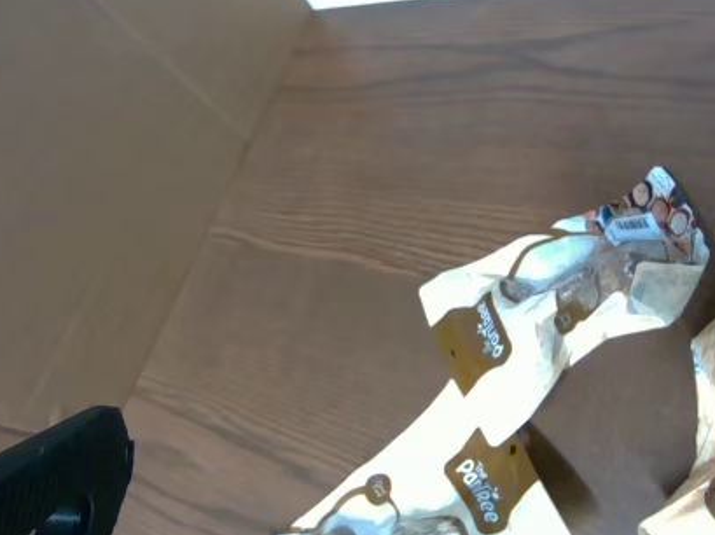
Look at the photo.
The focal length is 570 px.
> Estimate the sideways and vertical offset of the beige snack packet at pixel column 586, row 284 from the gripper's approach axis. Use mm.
right by 138 mm / down by 139 mm
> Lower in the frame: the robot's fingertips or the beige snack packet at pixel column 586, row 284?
the robot's fingertips
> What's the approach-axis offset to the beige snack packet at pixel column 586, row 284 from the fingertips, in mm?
288 mm
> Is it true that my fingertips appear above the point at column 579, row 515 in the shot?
yes
